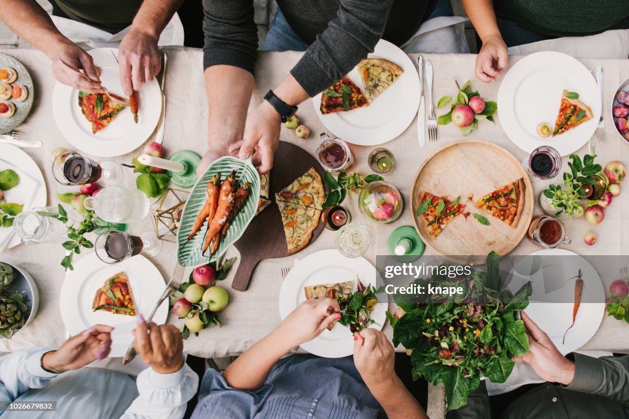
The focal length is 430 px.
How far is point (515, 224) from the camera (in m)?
1.05
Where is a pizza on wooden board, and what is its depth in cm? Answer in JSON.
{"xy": [301, 208], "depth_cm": 107.6}
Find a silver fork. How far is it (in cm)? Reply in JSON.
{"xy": [164, 295], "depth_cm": 102.0}
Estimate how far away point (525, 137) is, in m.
1.07
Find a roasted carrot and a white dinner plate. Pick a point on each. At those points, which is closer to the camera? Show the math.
Roasted carrot: pixel (220, 210), depth ≈ 93.4 cm
White dinner plate: pixel (120, 126), depth ≈ 109.2 cm
Depths: 93.4 < 109.2
Answer: roasted carrot
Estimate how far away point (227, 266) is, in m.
1.06
